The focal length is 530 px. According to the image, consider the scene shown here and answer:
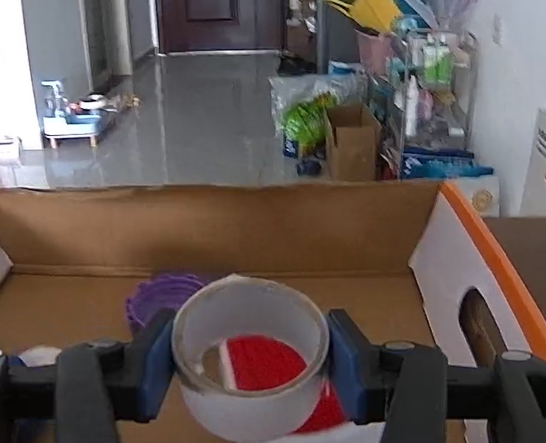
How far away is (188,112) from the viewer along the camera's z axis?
3.139 metres

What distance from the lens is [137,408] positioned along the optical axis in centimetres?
9.1

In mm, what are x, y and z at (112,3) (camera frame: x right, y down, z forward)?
(-1146, -1558, 3471)

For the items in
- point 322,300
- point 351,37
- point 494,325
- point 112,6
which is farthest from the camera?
point 112,6

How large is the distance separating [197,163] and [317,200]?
7.241 ft

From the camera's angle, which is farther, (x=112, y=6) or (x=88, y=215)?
(x=112, y=6)

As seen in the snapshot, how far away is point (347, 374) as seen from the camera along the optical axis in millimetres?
103

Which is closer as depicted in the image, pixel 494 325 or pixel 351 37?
pixel 494 325

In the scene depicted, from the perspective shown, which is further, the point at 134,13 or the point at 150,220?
the point at 134,13

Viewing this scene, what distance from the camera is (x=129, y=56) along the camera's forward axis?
145.45 inches

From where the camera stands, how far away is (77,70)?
3033 mm

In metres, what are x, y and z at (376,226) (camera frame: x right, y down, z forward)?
(0.066, 0.003, 0.335)

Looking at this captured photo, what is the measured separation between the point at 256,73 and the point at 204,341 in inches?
151.67

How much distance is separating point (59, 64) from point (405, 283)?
292.5 cm

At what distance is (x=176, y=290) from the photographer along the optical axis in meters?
0.299

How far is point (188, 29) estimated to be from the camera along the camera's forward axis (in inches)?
171.14

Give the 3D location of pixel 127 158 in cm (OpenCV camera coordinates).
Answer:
(-71.1, -30.6, 254.3)

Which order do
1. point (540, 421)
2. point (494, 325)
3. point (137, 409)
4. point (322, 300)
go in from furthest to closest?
point (322, 300)
point (494, 325)
point (137, 409)
point (540, 421)

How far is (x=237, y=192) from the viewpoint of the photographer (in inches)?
12.71

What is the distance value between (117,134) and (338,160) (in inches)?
53.70

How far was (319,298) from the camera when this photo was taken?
33.2 centimetres

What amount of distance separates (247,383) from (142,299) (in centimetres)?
11.2

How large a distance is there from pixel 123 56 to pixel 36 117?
4.346ft
